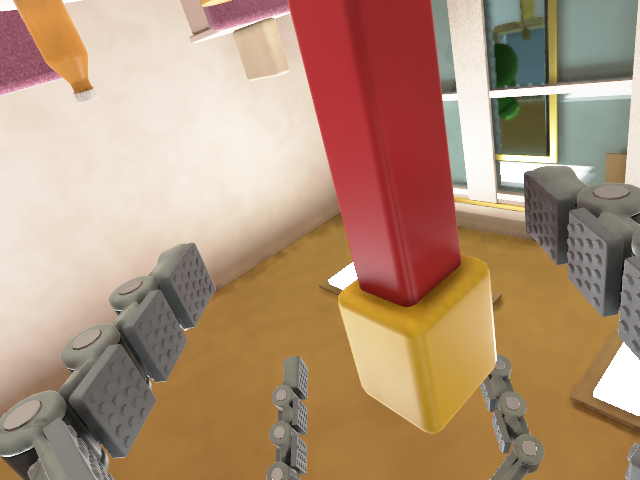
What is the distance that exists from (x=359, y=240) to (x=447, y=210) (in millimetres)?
34

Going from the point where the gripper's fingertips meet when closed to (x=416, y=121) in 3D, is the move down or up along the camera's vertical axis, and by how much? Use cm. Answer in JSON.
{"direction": "up", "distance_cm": 3.6}

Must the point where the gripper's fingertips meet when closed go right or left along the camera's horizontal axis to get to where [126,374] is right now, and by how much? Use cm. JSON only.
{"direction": "left", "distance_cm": 6.3}

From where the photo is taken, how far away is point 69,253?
12.440 feet

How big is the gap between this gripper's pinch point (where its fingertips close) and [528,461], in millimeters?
169

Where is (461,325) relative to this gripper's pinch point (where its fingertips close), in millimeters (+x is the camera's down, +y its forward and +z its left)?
(34, 10, -42)

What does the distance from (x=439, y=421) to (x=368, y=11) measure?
0.483ft

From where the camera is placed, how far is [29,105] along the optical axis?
3393mm

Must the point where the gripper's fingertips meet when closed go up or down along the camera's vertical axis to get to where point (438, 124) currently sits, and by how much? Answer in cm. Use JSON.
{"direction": "up", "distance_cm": 3.7}

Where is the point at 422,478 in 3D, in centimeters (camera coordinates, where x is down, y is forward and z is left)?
(135.3, 234.1, -58.1)

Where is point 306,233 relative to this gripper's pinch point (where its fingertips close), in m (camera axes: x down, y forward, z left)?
(-0.086, 5.379, 0.193)

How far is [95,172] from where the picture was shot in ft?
12.451

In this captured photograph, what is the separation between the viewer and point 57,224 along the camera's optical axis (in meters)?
3.686

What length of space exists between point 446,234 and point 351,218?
0.037 meters

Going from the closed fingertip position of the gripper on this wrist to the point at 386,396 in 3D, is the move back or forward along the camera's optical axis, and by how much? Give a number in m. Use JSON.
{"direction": "forward", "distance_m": 0.028}

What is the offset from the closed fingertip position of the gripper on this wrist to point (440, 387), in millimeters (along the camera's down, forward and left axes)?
(58, 9, -34)

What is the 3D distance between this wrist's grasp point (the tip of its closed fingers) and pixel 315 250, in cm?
490.5

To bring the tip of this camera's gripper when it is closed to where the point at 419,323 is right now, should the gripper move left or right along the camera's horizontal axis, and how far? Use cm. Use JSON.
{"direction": "right", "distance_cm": 2.2}

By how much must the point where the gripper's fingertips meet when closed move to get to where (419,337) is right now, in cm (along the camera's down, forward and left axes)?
(3.5, -0.6, -2.2)

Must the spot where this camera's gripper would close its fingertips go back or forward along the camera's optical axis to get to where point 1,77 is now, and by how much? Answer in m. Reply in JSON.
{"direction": "forward", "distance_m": 1.179}
